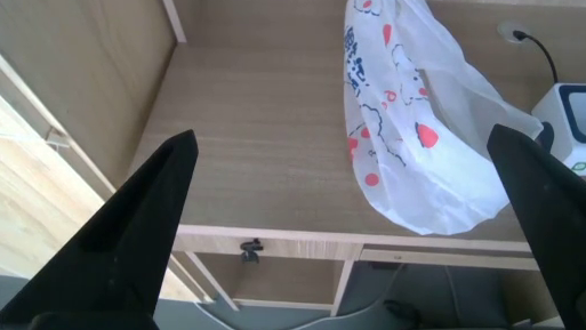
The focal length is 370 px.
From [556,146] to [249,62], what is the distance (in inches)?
18.18

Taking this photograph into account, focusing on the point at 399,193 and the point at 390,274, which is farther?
the point at 390,274

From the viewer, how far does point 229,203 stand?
477 mm

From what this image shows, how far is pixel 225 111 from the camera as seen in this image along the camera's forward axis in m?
0.56

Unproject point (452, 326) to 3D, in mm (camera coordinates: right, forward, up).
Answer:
(445, 1040, -447)

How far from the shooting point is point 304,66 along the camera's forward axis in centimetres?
60.9

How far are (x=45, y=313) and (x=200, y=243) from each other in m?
0.49

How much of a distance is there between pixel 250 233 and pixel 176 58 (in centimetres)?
33.4

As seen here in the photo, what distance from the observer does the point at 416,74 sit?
404 mm

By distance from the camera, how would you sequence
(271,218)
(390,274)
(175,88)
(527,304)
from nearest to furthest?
(271,218) → (175,88) → (527,304) → (390,274)

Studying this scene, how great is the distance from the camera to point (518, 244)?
451 mm

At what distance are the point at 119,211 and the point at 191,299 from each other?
1054mm

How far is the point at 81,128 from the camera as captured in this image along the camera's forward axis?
1.459 feet

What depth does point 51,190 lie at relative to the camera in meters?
0.51

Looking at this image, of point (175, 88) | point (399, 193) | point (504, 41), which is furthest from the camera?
point (504, 41)

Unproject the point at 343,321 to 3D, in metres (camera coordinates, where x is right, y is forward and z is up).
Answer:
(0.141, 1.059, -0.437)

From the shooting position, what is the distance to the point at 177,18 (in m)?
0.60

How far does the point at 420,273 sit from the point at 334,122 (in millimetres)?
772

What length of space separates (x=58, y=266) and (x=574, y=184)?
0.383ft

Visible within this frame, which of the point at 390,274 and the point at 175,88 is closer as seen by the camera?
the point at 175,88

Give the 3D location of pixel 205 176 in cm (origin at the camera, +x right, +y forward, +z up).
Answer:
(-11.5, 50.0, -1.5)

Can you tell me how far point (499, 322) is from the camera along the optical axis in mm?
1038
